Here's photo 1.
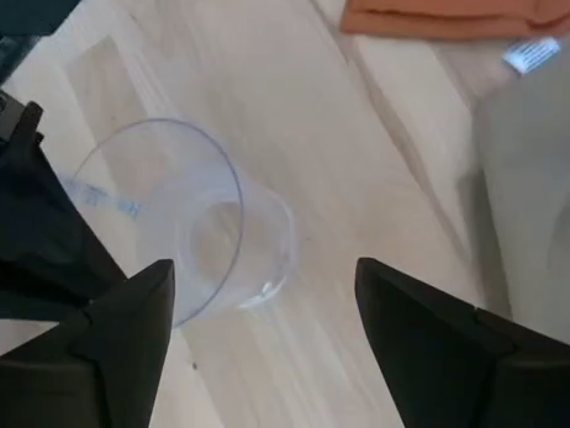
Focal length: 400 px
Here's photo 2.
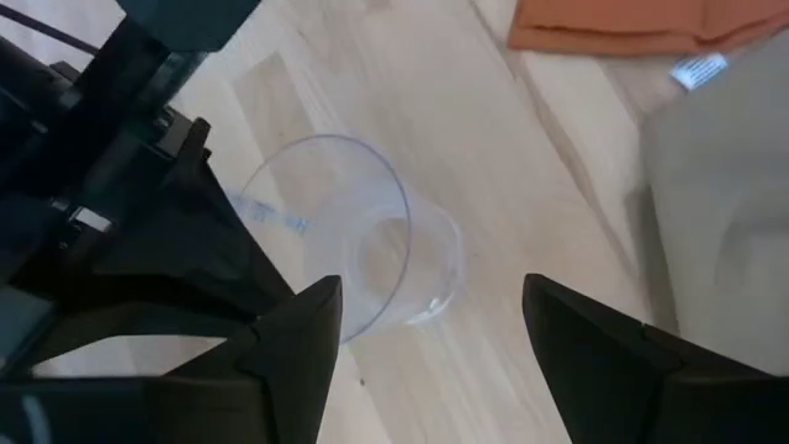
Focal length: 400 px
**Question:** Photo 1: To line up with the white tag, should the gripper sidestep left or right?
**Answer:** right

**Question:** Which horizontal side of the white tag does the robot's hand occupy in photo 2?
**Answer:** left

